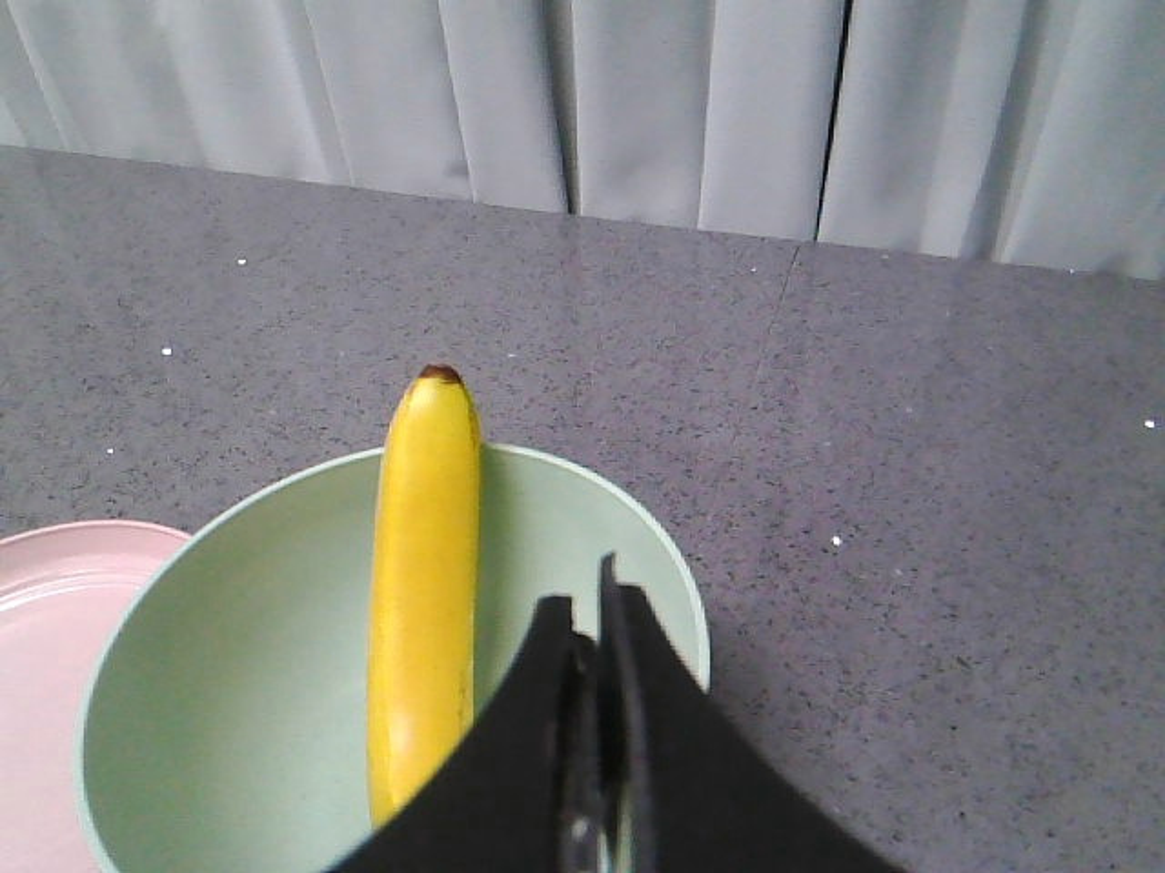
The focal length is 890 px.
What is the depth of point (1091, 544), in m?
0.44
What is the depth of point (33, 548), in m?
0.44
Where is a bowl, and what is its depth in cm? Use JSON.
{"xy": [224, 713], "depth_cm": 33.4}
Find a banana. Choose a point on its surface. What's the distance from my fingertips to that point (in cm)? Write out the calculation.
Where the fingertips would meet: pixel (600, 661), depth ≈ 11.7 cm
Banana: pixel (430, 468), depth ≈ 33.1 cm
Forward = object depth − fingertip depth = 33.1 − 11.7 = 21.4 cm
Right of the fingertips ≈ -5.7 cm
Down from the fingertips ≈ -1.2 cm
Distance = √(forward² + right² + down²) = √(21.4² + (-5.7)² + (-1.2)²) = 22.2 cm
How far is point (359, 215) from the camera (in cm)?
75.0
